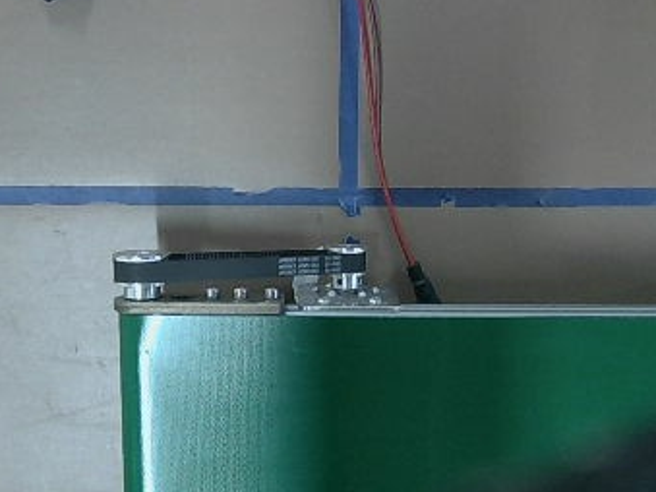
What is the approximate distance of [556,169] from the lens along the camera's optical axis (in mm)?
493

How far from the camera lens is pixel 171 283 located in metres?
0.438

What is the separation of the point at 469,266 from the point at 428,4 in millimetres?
141

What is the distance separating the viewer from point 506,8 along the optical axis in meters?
0.480

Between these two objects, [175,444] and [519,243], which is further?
[519,243]

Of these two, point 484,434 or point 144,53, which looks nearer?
point 484,434

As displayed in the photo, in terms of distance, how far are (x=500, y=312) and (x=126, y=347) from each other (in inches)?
7.06

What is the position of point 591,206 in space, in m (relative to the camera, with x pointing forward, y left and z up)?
(0.497, -0.142, 0.021)

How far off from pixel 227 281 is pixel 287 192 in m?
0.069

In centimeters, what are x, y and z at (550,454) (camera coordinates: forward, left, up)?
(43.9, -10.8, -10.1)

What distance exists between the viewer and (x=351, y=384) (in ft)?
1.412

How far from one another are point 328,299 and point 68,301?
150 millimetres

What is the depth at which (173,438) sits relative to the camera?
42.9 cm

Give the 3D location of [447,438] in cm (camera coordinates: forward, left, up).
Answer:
(43.6, -5.8, -9.3)

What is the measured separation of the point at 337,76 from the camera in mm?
481

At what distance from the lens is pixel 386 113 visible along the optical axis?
485mm

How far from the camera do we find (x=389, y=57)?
0.481 metres

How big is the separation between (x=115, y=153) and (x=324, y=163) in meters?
0.113

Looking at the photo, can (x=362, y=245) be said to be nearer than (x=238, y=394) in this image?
No

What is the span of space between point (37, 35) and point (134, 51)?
5.2 centimetres

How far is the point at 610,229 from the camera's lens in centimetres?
49.9
